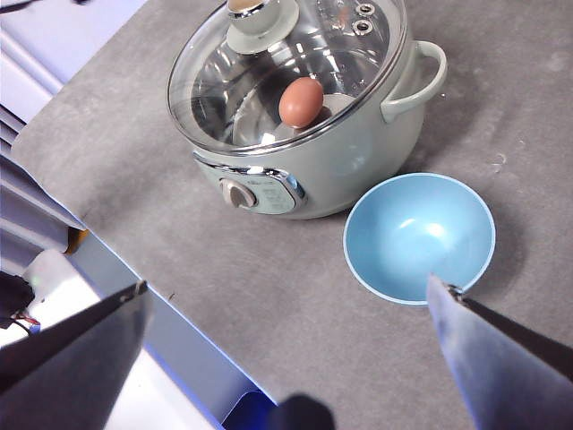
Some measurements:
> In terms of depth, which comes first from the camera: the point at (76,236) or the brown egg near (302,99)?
the brown egg near (302,99)
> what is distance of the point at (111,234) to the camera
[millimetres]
about 545 millimetres
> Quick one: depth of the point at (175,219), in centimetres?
about 51.7 centimetres
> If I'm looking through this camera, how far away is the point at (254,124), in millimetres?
about 488 millimetres
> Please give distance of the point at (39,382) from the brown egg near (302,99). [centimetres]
about 37.3 centimetres
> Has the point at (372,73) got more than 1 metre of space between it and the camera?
no
